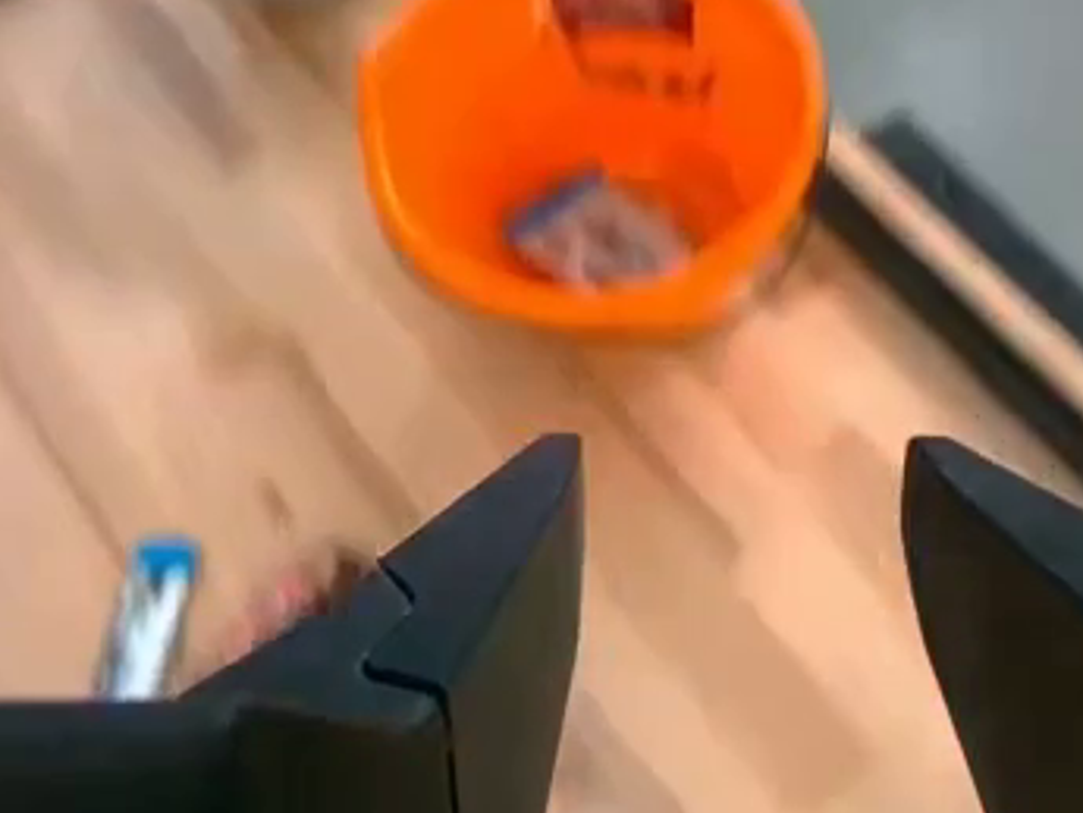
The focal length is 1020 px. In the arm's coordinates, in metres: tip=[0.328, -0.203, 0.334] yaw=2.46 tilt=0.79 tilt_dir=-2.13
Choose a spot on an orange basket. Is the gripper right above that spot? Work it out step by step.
Orange basket: pixel (506, 105)
Where the gripper would land: (795, 705)
Gap right in the picture ≈ -0.115 m
Gap up in the picture ≈ 0.242 m
Picture right, in the arm's axes = (cos(yaw), sin(yaw)) = (cos(2.46), sin(2.46)) = (-0.777, 0.630)
Picture up, in the arm's axes = (-sin(yaw), cos(yaw)) = (-0.630, -0.777)
Move = gap right * picture right + gap up * picture up = -0.115 * (-0.777, 0.630) + 0.242 * (-0.630, -0.777) = (-0.063, -0.260) m
New position = tip + move = (0.328, -0.203) + (-0.063, -0.260) = (0.265, -0.463) m
Distance to move = sqrt((-0.063)^2 + (-0.260)^2) = 0.268 m
Lined up (within 0.02 m)? 0.268 >= 0.02, so no
